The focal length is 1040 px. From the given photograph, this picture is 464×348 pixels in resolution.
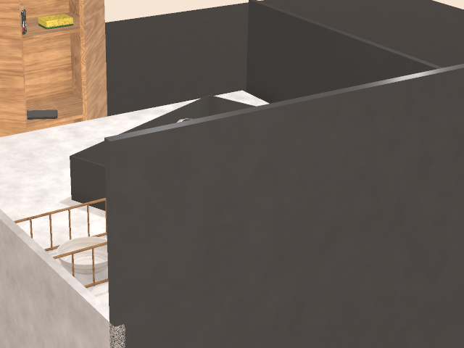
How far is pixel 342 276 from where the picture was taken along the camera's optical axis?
2.12 meters

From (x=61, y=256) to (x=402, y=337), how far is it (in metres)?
0.77

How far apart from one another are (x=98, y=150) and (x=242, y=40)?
14.749ft

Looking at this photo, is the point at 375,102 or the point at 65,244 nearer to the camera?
the point at 375,102

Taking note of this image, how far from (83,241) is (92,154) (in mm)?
368

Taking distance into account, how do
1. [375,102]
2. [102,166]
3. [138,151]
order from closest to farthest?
[138,151] < [375,102] < [102,166]

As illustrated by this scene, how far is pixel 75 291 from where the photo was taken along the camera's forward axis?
1945 mm

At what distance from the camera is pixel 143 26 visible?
7.34 meters

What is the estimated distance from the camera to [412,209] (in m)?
2.17

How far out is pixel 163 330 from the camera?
1895 millimetres

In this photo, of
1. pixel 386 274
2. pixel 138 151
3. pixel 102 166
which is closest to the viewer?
pixel 138 151

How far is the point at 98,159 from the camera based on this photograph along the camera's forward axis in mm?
2686

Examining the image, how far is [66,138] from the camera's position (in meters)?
3.03

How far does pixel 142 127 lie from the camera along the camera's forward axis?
9.220 ft

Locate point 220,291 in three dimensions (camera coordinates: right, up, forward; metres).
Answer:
(-0.022, -0.218, 1.942)

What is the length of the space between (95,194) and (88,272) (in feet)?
1.22

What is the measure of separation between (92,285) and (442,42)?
533.0cm

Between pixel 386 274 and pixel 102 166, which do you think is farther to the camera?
pixel 102 166

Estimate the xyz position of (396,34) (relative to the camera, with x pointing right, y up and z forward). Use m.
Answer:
(1.155, 0.977, 7.300)

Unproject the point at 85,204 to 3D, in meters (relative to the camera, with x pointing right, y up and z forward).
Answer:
(-0.336, -0.069, 2.394)

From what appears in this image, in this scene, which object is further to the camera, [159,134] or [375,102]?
[375,102]

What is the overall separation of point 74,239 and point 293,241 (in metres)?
0.58

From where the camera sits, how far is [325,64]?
3114 mm
